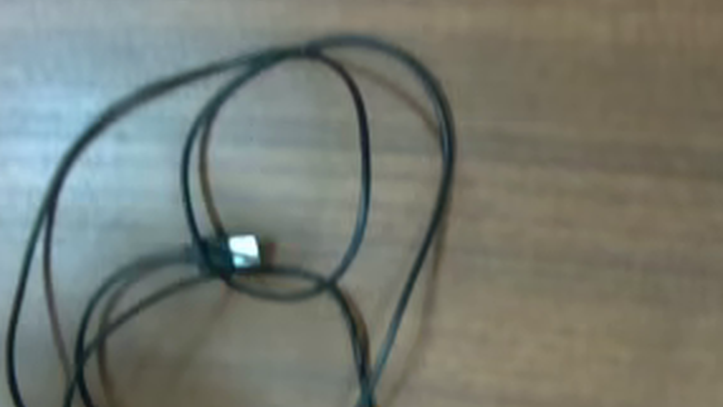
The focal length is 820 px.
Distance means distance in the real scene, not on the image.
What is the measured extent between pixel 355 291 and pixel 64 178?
0.493 ft

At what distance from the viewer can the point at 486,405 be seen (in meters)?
0.333

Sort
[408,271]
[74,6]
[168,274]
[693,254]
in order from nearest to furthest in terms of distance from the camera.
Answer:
[693,254] < [408,271] < [168,274] < [74,6]

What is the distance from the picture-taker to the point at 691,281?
1.033ft

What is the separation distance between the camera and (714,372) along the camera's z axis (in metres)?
0.308

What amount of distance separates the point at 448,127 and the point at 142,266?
15.3 cm

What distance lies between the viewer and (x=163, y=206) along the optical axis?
0.385m

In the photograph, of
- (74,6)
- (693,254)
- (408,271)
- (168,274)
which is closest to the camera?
(693,254)

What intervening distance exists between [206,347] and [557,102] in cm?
18.7

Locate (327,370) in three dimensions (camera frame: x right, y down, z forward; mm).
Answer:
(-14, 73, 354)

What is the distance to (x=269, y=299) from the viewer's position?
14.38 inches

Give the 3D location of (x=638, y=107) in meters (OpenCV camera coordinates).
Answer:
(0.113, -0.039, 0.329)

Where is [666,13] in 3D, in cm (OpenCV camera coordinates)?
(12.4, -7.7, 33.0)

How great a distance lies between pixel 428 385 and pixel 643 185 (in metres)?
0.121

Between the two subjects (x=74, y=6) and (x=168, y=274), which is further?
(x=74, y=6)

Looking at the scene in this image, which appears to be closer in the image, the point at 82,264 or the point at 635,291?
the point at 635,291

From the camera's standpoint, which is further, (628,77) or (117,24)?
(117,24)

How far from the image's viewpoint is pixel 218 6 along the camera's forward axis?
15.24 inches

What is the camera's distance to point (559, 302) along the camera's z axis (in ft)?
1.079

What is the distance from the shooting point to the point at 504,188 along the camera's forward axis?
341 millimetres

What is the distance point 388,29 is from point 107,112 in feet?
0.447

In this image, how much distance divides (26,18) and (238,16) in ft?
0.351

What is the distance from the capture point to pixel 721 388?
30.6 cm
